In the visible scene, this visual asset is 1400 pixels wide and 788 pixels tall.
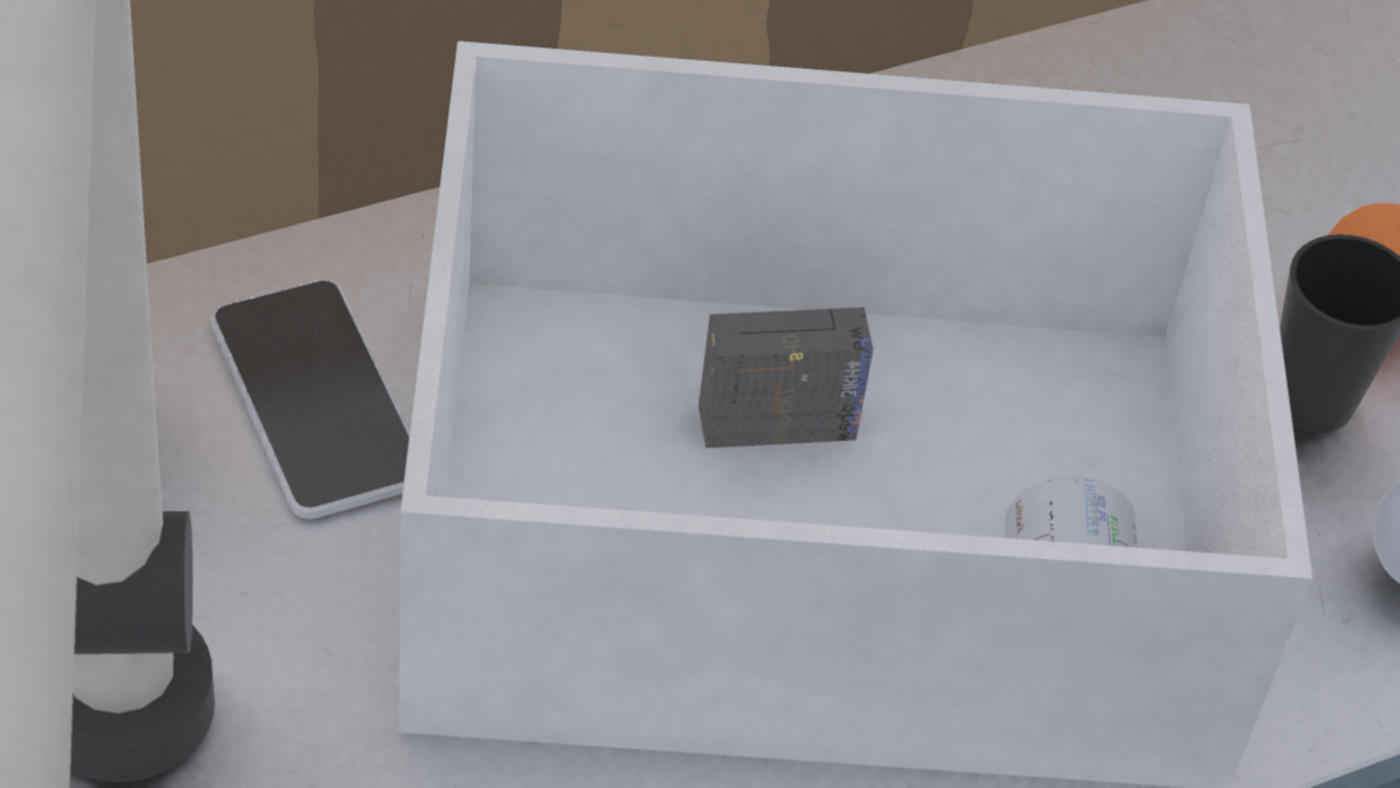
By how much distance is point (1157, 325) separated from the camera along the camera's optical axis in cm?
160.5

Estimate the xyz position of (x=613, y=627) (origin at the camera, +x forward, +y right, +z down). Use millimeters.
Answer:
(1339, -39, 106)

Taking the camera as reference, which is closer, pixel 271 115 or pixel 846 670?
pixel 846 670

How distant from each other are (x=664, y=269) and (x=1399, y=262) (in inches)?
15.18

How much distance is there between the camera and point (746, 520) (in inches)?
50.87

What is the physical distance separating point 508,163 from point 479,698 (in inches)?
11.70

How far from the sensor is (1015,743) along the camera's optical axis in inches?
55.13

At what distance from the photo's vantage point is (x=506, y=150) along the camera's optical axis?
1518 millimetres

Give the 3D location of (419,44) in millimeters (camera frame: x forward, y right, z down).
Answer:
(2004, -190, -237)

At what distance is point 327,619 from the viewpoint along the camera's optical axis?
1.448 meters

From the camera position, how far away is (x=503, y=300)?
1.590 meters

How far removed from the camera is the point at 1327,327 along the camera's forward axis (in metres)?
1.508

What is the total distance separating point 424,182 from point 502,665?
2.625 ft

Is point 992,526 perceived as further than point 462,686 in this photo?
Yes

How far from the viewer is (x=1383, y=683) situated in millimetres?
1475

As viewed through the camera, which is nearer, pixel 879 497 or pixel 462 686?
pixel 462 686

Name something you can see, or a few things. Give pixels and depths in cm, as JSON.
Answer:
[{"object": "phone", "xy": [315, 397], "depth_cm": 152.8}]

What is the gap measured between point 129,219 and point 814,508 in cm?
45.2
